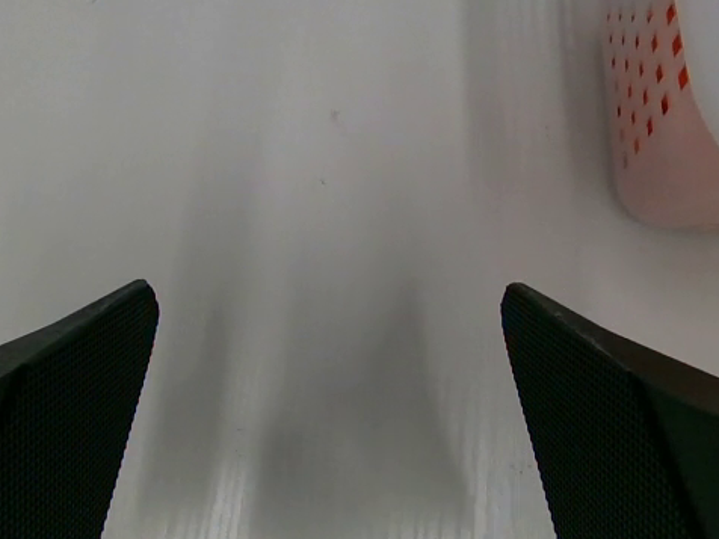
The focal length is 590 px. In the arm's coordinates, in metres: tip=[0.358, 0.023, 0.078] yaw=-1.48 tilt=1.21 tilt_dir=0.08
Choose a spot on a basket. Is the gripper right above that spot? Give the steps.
Basket: pixel (704, 157)
Spot straight below the gripper: (322, 338)
Offset right in the image ≈ 0.099 m
Offset up in the image ≈ 0.035 m
Image right, in the arm's axes = (cos(yaw), sin(yaw)) = (cos(-1.48), sin(-1.48)) = (0.091, -0.996)
Image up, in the arm's axes = (-sin(yaw), cos(yaw)) = (0.996, 0.091)
Move = offset right × image right + offset up × image up = 0.099 × (0.091, -0.996) + 0.035 × (0.996, 0.091) = (0.044, -0.095) m
Target = tip + move = (0.358, 0.023) + (0.044, -0.095) = (0.402, -0.072) m
Distance to move = √(0.044² + (-0.095)²) = 0.105 m
Lined up (within 0.02 m)? 0.105 ≥ 0.02, so no
